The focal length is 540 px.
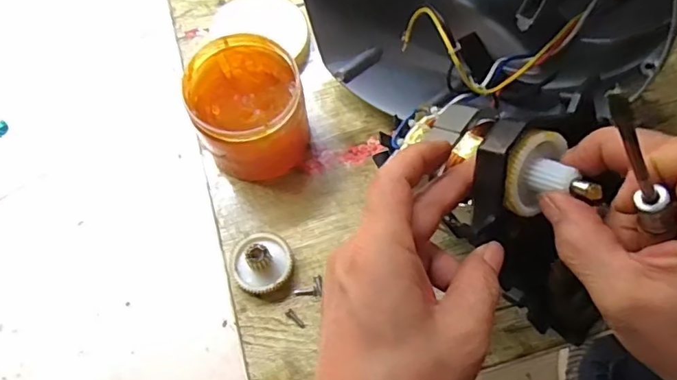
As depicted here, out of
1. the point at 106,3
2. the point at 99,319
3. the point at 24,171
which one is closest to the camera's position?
the point at 99,319

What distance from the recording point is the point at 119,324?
836 millimetres

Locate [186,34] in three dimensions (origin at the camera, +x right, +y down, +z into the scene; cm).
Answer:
(-13.6, -13.8, 48.8)

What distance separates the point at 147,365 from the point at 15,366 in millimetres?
202

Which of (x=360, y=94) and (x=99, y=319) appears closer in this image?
(x=360, y=94)

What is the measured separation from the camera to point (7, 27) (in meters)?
1.115

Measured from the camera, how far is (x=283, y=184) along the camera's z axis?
425 millimetres

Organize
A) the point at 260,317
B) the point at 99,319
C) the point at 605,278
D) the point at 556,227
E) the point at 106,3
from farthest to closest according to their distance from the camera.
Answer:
the point at 106,3 > the point at 99,319 > the point at 260,317 > the point at 556,227 > the point at 605,278

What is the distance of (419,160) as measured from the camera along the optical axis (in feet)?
0.894

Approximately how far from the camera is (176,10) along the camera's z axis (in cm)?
49.9

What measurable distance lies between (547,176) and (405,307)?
11.1 centimetres

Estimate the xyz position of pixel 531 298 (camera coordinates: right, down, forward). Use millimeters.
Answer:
(120, 68, 328)

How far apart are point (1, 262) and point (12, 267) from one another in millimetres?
23

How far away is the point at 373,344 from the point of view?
221mm

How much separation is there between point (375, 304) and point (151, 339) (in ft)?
2.312

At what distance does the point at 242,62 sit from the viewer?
411mm

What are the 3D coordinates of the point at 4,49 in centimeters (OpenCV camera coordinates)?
(-66.2, -27.6, 108.4)

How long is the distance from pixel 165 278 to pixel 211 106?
0.532 meters

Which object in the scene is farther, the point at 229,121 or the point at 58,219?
the point at 58,219

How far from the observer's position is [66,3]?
1145mm

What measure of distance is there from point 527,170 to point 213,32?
1.036ft

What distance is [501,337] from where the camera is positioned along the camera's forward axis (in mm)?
376

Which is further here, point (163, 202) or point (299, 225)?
point (163, 202)
